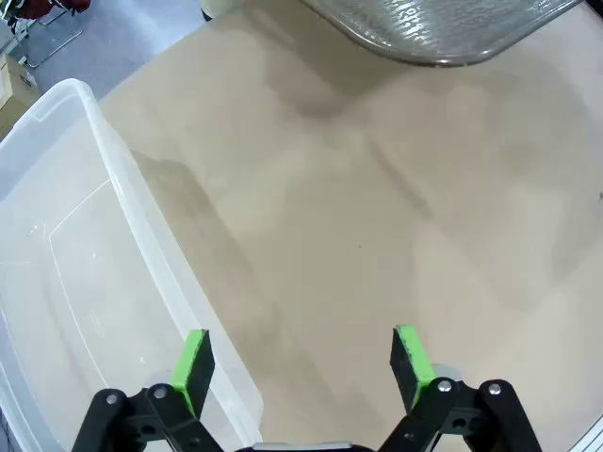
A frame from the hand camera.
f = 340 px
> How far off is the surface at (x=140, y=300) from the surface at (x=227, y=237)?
approximately 0.098 m
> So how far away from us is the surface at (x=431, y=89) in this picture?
approximately 0.276 m
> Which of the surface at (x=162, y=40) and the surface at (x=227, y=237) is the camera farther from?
the surface at (x=162, y=40)
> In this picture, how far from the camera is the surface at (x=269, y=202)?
approximately 0.275 m
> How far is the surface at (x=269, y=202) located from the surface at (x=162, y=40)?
approximately 1.575 m
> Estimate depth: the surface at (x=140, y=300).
approximately 0.271 m
